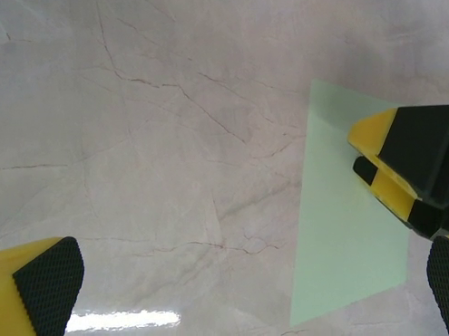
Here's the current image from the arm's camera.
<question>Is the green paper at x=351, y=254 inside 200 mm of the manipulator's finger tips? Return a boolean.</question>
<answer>false</answer>
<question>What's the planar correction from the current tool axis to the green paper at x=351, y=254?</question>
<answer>right by 90 mm, then down by 176 mm</answer>
